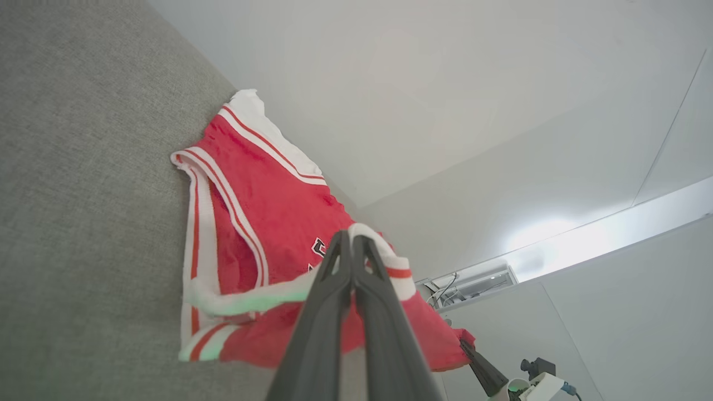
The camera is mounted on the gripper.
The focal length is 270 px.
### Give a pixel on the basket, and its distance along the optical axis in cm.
no basket in view

